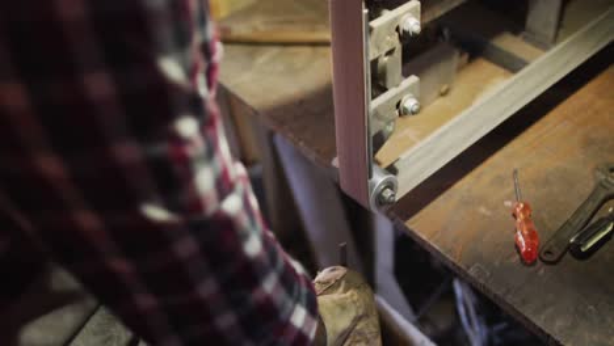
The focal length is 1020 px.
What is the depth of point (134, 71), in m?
1.091
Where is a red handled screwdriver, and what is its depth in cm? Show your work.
Position in the image: (525, 227)
Edge pixels: (514, 169), (530, 262)
Apparent size = √((530 - 514)² + (262 - 169)²) = 94 px
True size ≈ 15.0 cm
Distance from the camera = focal length × true size / apparent size = 1020 × 15.0 / 94 = 162.8 cm
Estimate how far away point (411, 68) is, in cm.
179.3
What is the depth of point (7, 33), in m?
1.052
